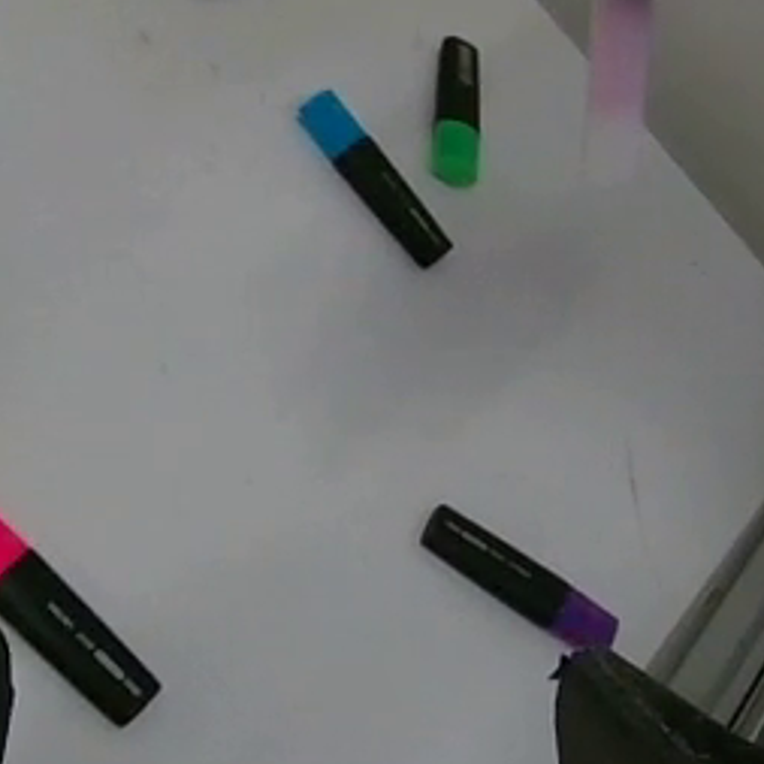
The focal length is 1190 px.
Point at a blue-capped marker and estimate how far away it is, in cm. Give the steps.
Location: (327, 119)
Edges: (311, 101), (439, 258)
Span in pixels = √((439 - 311)² + (258 - 101)²) = 203 px
Real span ≈ 10.4 cm
Distance from the camera = focal length × real span / span in pixels = 1190 × 10.4 / 203 = 61.0 cm
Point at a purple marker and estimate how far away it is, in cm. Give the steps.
Location: (466, 548)
Edges: (427, 522), (612, 642)
Span in pixels = √((612 - 427)² + (642 - 522)²) = 221 px
Real span ≈ 10.8 cm
Distance from the camera = focal length × real span / span in pixels = 1190 × 10.8 / 221 = 58.2 cm
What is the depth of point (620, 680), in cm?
12.5
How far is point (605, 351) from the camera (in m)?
0.661
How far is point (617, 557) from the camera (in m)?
0.607
